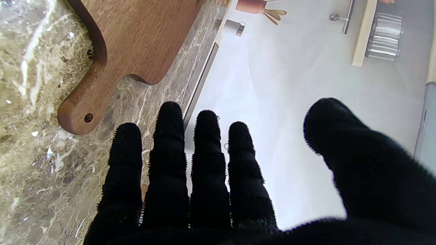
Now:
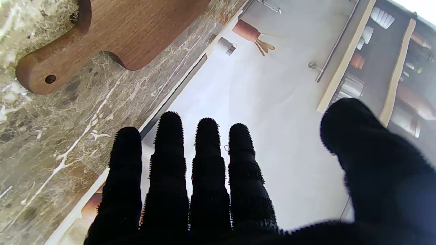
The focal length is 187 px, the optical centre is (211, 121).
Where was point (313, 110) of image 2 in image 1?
[348, 65]
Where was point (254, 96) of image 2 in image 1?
[277, 70]
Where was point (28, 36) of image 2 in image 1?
[58, 85]
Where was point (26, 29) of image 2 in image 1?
[54, 79]
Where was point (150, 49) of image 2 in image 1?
[164, 57]
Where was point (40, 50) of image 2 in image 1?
[72, 95]
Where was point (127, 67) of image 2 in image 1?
[150, 83]
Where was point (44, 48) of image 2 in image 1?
[75, 91]
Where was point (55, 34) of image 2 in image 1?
[79, 75]
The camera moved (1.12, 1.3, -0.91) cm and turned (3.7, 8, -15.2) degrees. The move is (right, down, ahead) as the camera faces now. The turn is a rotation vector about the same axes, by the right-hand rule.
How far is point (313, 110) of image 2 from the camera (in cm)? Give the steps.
Match in image 1: (348, 65)
Lens distortion: small
Without the rotation = (348, 65) rotated by (-3.7, -8, 15.2) degrees = (318, 113)
Shift in x = 318 - 313 = 5 px, too small to triangulate
Estimated depth ≈ 64.0 cm
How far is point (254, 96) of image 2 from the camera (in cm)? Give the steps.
Match in image 1: (277, 70)
Lens distortion: small
Without the rotation = (277, 70) rotated by (-3.7, -8, 15.2) degrees = (257, 99)
Shift in x = 257 - 254 = 3 px, too small to triangulate
Estimated depth ≈ 65.8 cm
